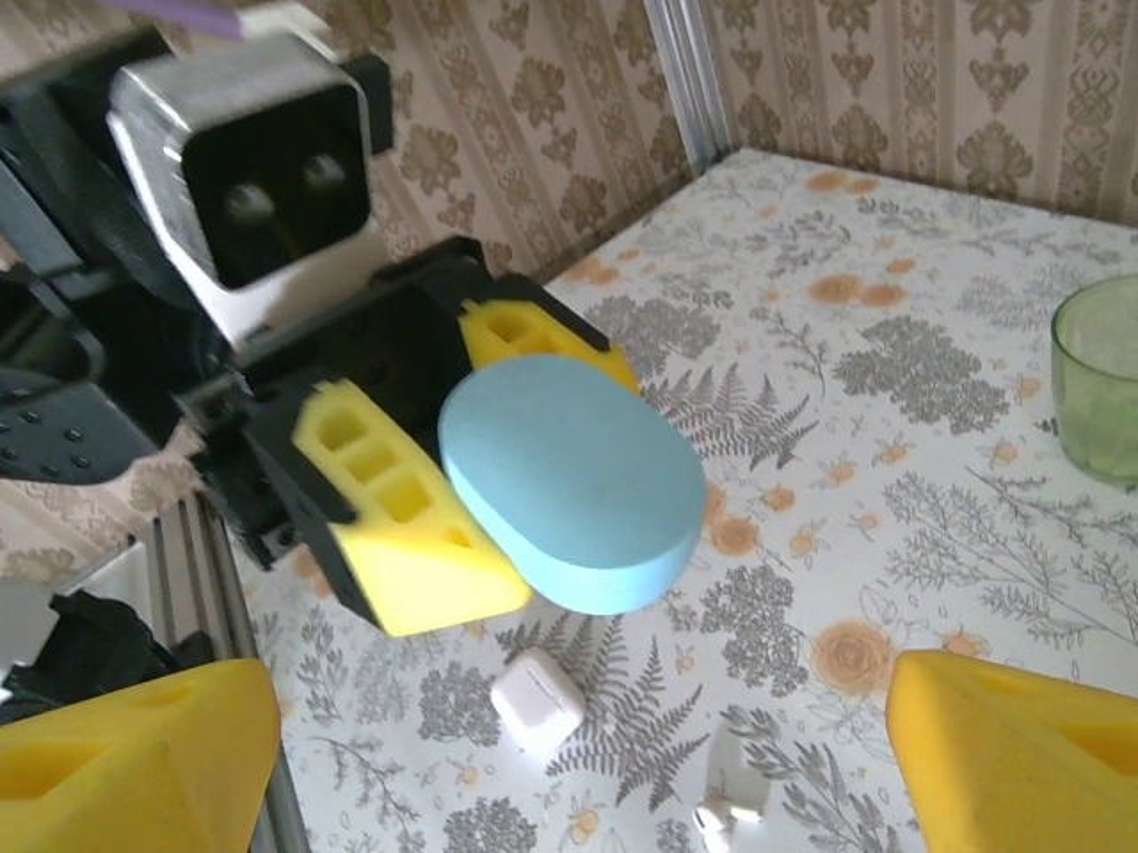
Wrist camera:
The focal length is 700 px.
### The pale blue charging case located at <587, 487>: how long?
A) 6 cm B) 3 cm C) 2 cm
A

### Set the gripper width for the pale blue charging case located at <587, 487>: how wide is it?
A) 35 cm B) 8 cm C) 17 cm D) 4 cm
D

### So which is further, the green cup located at <1096, 320> or the pale blue charging case located at <587, 487>?
A) the green cup B) the pale blue charging case
A

